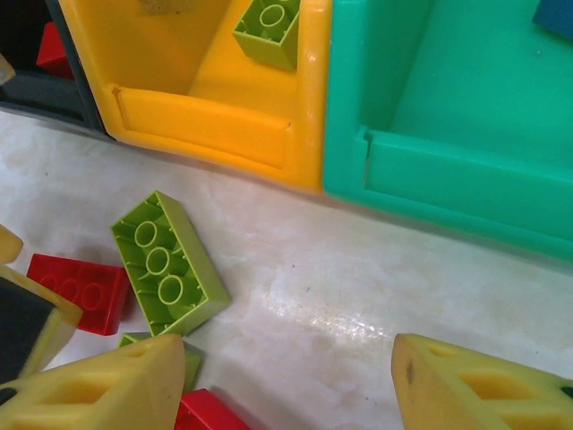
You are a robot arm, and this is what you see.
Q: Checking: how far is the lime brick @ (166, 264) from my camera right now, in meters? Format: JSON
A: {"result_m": 0.160}
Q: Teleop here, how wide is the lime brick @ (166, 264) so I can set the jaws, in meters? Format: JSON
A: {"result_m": 0.037}
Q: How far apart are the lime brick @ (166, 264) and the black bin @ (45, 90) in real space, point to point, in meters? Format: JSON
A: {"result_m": 0.127}
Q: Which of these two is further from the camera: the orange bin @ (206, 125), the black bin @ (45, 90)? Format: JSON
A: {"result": "black bin"}
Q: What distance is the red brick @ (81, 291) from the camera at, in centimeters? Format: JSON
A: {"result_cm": 17.4}
